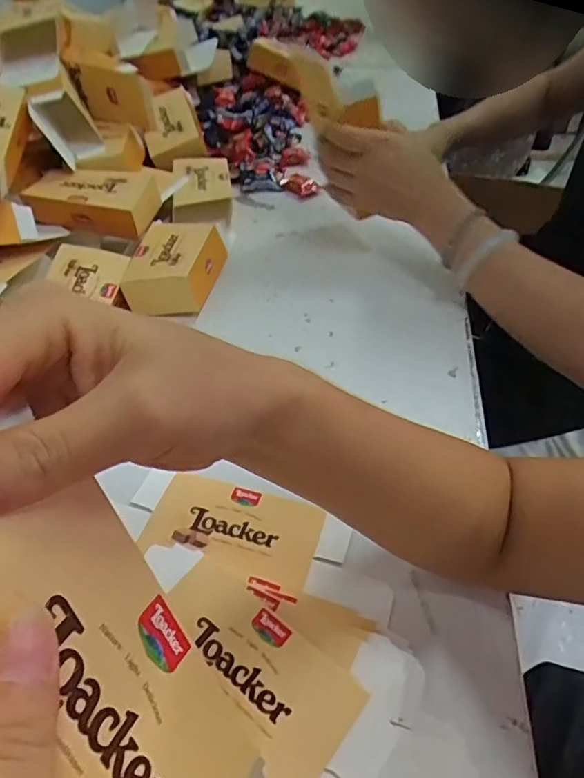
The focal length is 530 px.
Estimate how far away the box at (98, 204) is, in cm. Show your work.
Edges: (19, 196), (160, 194)
Physical size ≈ 15.6 cm
Apparent size = √((160 - 19)² + (196 - 194)²) = 141 px
Distance from the camera = focal length × physical size / apparent size = 530 × 15.6 / 141 = 58.6 cm
